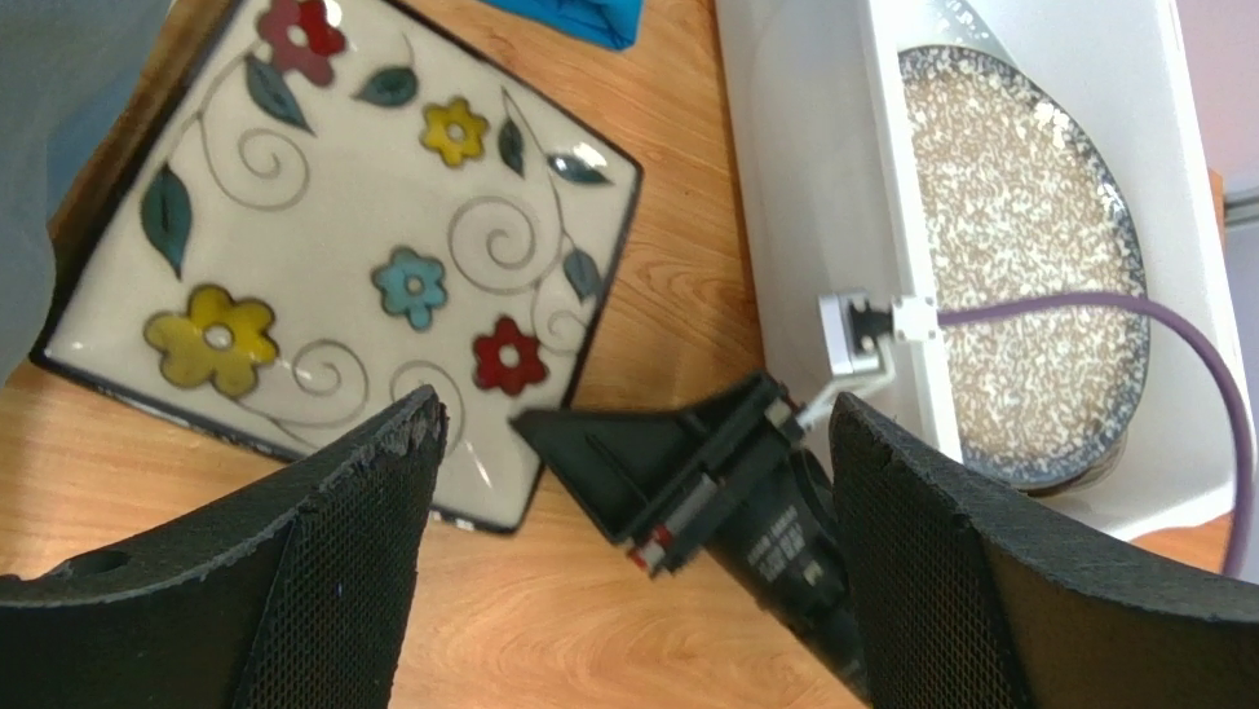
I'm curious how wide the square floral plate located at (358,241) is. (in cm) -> 21.4 cm.
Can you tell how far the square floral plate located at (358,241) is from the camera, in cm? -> 38.1 cm.
